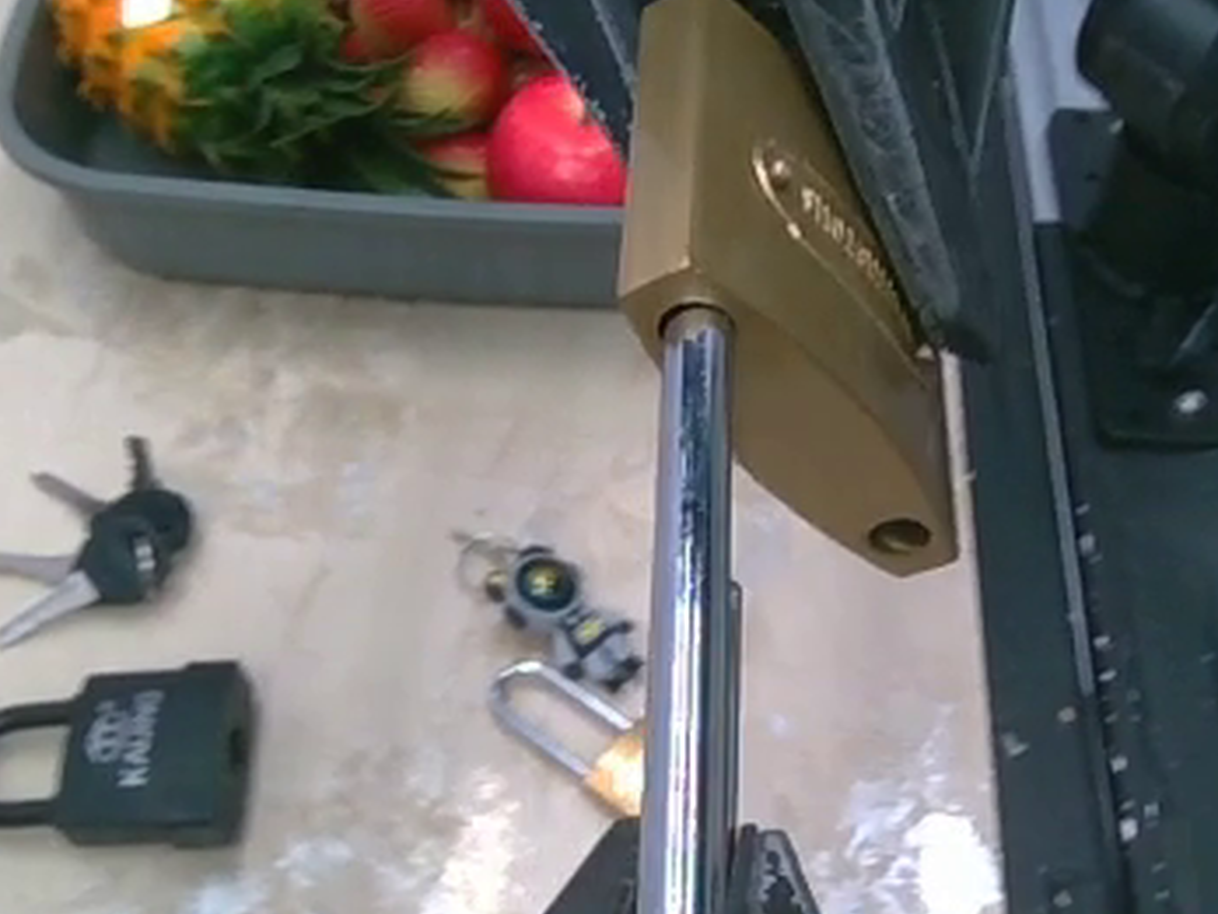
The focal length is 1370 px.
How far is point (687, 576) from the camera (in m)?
0.116
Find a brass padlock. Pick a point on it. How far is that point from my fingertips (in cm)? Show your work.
Where the fingertips would meet: at (699, 860), depth ≈ 14.8 cm
Brass padlock: at (747, 229), depth ≈ 13.5 cm
Ahead = object depth - fingertip depth = 13.5 - 14.8 = -1.3 cm
Right of the fingertips ≈ 0.5 cm
Down from the fingertips ≈ -6.4 cm
Total distance = sqrt(ahead^2 + right^2 + down^2) = sqrt((-1.3)^2 + 0.5^2 + (-6.4)^2) = 6.5 cm
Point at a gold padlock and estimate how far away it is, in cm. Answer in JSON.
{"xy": [617, 772], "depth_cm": 42.9}
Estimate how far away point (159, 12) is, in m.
0.500
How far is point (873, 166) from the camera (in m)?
0.152
